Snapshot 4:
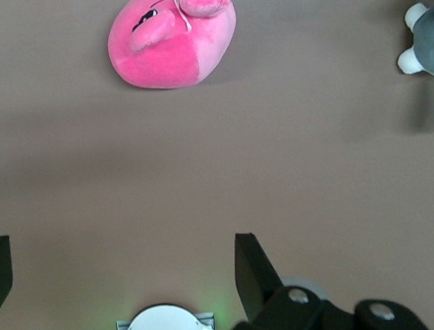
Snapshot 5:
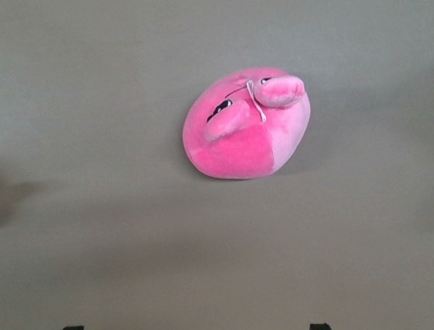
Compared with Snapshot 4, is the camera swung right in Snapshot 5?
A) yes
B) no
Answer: B)
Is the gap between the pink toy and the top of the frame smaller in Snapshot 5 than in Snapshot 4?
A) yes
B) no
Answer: B)
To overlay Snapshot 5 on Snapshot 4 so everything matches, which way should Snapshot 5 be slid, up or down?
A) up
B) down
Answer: A)
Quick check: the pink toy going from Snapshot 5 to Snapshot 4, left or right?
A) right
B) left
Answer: B)
